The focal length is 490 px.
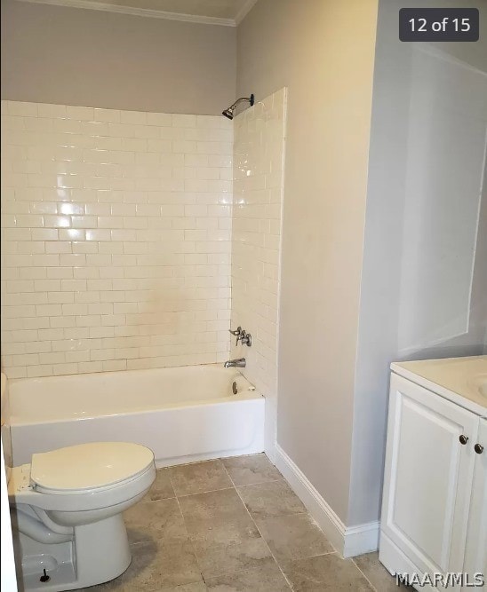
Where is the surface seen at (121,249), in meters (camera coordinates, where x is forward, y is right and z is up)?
(3.26, -0.82, 0.31)

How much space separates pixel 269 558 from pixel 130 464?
0.72 m

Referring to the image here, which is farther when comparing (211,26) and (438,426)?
(211,26)

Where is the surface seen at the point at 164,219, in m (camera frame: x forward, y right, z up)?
(3.33, -0.54, 0.52)

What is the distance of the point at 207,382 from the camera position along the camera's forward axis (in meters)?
3.44

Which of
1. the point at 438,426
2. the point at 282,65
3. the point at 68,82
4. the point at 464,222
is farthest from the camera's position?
the point at 68,82

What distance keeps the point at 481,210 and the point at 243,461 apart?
1872mm

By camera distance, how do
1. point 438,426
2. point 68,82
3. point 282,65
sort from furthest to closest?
point 68,82 > point 282,65 > point 438,426

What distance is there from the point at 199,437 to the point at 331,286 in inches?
50.7

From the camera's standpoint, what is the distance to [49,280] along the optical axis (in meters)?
3.13

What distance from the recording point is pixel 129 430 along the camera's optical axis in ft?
8.87

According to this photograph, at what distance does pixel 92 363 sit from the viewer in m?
3.31

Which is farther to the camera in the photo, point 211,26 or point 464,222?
point 211,26

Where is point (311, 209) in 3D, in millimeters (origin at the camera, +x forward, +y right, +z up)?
(2281, 319, 405)

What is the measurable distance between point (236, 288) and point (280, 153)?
111 centimetres

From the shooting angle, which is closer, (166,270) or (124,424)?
(124,424)

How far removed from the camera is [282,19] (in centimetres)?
254

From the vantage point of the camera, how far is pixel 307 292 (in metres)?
2.35

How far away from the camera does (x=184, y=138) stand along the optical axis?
3293mm

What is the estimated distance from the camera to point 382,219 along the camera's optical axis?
1.87m

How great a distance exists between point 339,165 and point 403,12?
1.89 ft

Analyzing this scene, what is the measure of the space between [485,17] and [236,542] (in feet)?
7.77

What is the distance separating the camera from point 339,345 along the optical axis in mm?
2068
